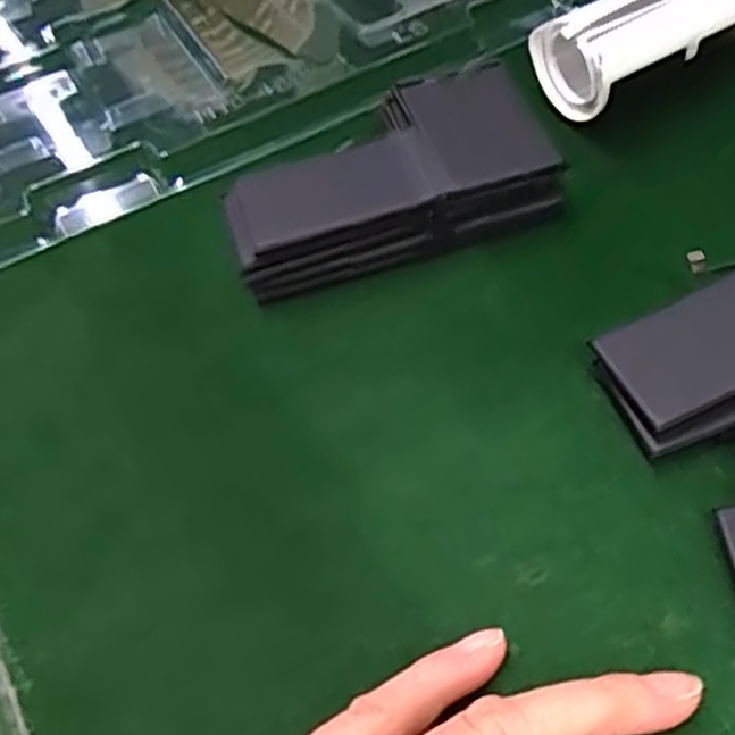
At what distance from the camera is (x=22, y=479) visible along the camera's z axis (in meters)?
0.258

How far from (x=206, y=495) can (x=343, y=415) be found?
4.2 cm

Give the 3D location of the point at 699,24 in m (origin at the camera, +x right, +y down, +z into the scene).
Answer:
(0.110, -0.113, 0.298)

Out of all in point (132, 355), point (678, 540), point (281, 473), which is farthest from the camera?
point (132, 355)

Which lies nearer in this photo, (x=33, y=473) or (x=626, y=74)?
(x=33, y=473)

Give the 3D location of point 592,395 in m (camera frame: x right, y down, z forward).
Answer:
(0.062, 0.008, 0.245)

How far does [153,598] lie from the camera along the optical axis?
23.0 centimetres

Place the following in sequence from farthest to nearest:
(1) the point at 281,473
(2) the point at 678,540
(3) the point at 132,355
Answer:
(3) the point at 132,355 → (1) the point at 281,473 → (2) the point at 678,540

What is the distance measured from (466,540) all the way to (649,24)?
0.181 metres

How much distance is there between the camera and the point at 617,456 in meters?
0.230

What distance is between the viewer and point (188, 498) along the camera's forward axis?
0.248 meters

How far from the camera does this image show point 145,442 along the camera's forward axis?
26.1 cm

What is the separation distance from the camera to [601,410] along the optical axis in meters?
0.241

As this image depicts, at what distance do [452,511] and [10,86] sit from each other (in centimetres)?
24.7

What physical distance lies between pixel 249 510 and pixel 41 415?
71mm

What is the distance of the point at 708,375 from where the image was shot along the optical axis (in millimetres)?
223

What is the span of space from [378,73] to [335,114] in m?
0.021

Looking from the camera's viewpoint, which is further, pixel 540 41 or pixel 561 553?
pixel 540 41

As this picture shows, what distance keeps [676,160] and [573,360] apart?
0.089m

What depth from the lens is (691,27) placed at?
0.973ft

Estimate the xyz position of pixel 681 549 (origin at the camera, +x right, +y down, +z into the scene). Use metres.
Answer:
(0.076, 0.044, 0.211)

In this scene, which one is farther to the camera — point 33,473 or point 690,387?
point 33,473

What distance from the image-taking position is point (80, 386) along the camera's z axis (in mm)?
274
